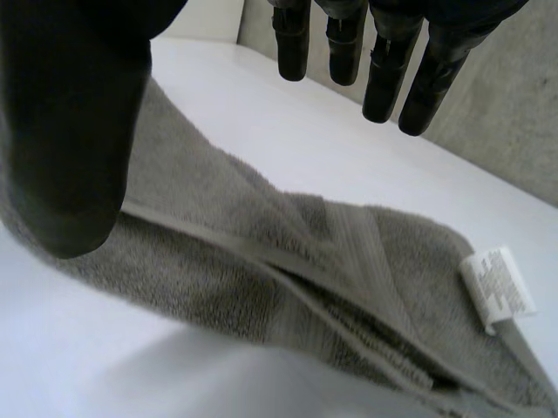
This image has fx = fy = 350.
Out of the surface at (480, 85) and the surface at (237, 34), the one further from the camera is the surface at (237, 34).
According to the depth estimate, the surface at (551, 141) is 0.511 m from the camera.
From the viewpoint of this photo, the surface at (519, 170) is 0.547 m away.
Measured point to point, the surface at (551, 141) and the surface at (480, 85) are 0.135 m apart.
